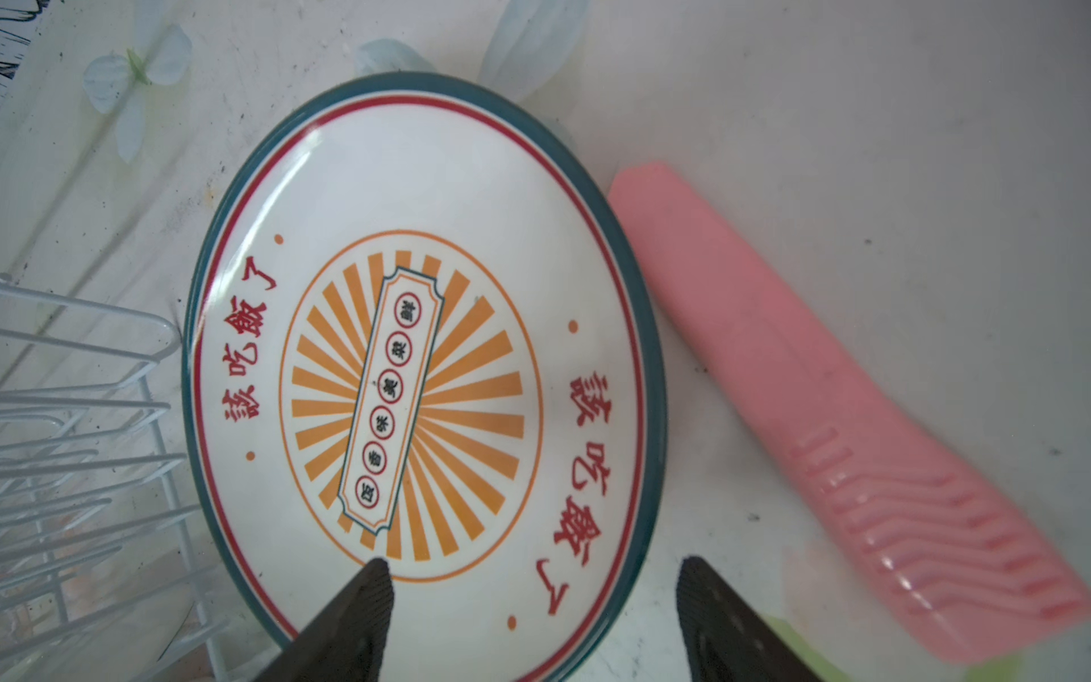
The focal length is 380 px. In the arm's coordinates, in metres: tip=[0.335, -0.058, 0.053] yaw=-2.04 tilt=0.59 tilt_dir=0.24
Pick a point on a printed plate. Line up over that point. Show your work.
Printed plate: at (412, 383)
Going straight down, the gripper lands at: (558, 540)
Offset right in the picture ≈ -0.060 m
Offset up in the picture ≈ 0.040 m
Picture right, in the arm's axes = (cos(yaw), sin(yaw)) = (cos(-2.04), sin(-2.04)) = (-0.452, -0.892)
Picture up, in the arm's axes = (-sin(yaw), cos(yaw)) = (0.892, -0.452)
Move = offset right × picture right + offset up × picture up = -0.060 × (-0.452, -0.892) + 0.040 × (0.892, -0.452) = (0.063, 0.035) m
Target = tip + move = (0.335, -0.058) + (0.063, 0.035) = (0.398, -0.023) m
Length of the move = √(0.063² + 0.035²) = 0.072 m
Lined up before moving (within 0.02 m)? 0.072 ≥ 0.02, so no
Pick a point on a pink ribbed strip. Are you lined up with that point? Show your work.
Pink ribbed strip: at (827, 412)
Going straight down, the gripper lands at: (558, 540)
Offset right in the picture ≈ 0.068 m
Offset up in the picture ≈ 0.039 m
Picture right, in the arm's axes = (cos(yaw), sin(yaw)) = (cos(-2.04), sin(-2.04)) = (-0.452, -0.892)
Picture up, in the arm's axes = (-sin(yaw), cos(yaw)) = (0.892, -0.452)
Move = offset right × picture right + offset up × picture up = 0.068 × (-0.452, -0.892) + 0.039 × (0.892, -0.452) = (0.004, -0.078) m
Target = tip + move = (0.335, -0.058) + (0.004, -0.078) = (0.339, -0.136) m
Length of the move = √(0.004² + (-0.078)²) = 0.078 m
Lined up (within 0.02 m)? 0.078 ≥ 0.02, so no
